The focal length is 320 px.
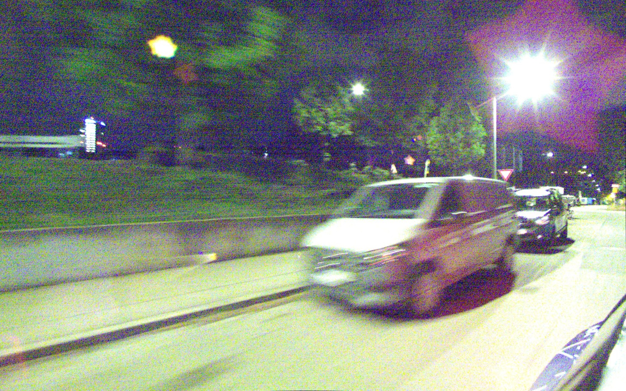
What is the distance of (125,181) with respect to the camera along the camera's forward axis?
790cm

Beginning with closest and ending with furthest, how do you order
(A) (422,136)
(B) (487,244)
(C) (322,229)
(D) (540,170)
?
(C) (322,229), (B) (487,244), (A) (422,136), (D) (540,170)

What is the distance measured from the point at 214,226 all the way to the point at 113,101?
3573 millimetres

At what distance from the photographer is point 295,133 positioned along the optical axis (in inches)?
2172

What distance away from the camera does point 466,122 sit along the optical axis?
24.5m

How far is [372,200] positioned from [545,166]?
80775 millimetres

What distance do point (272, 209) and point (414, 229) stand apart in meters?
4.94

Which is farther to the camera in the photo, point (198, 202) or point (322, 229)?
point (198, 202)

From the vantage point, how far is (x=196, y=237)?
269 inches

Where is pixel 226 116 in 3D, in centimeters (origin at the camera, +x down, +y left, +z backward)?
(-208, 238, -931)

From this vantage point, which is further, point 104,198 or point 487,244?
point 104,198

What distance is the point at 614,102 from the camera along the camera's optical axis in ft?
131

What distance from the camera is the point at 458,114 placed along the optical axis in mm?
22093

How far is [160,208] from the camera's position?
7102 millimetres

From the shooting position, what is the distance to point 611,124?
3899 centimetres

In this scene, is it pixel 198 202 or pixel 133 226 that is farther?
pixel 198 202

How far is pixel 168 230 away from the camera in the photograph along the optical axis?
6.47 m

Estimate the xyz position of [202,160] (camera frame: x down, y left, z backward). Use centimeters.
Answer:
(-100, 350, -1072)

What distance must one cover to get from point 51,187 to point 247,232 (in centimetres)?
417

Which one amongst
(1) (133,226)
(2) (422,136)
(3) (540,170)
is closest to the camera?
(1) (133,226)

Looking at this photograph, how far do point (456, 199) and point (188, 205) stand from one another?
5688mm

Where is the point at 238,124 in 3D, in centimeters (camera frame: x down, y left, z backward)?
(-199, 216, -992)

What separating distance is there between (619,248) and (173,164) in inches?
526
